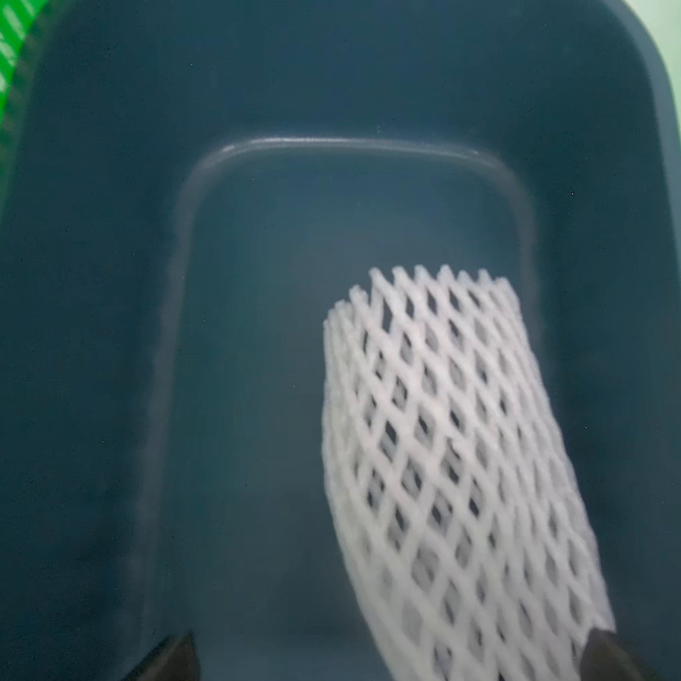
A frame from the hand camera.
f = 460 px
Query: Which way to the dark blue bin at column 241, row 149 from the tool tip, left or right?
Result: left
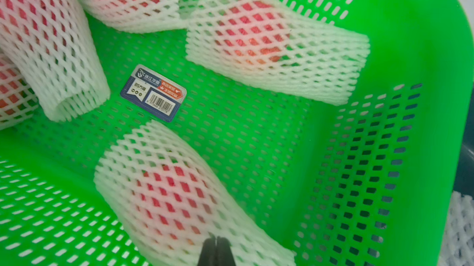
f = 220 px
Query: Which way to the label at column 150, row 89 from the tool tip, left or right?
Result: left
